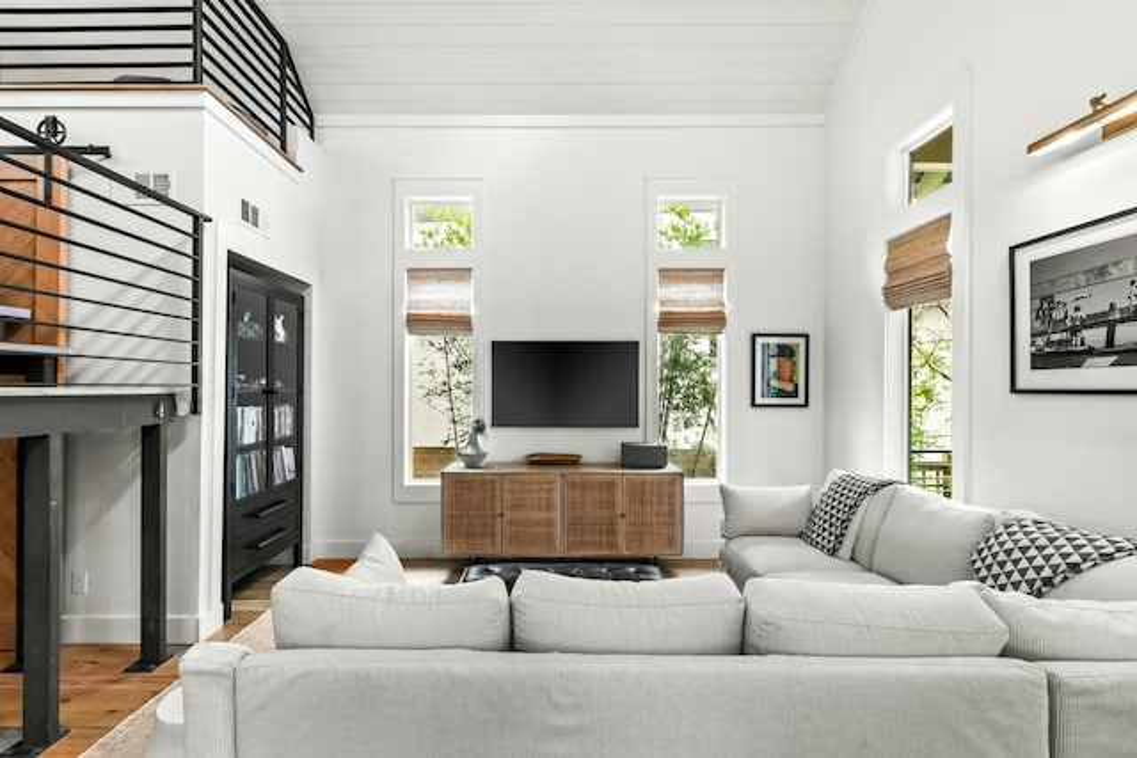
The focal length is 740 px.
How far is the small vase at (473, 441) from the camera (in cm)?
546.1
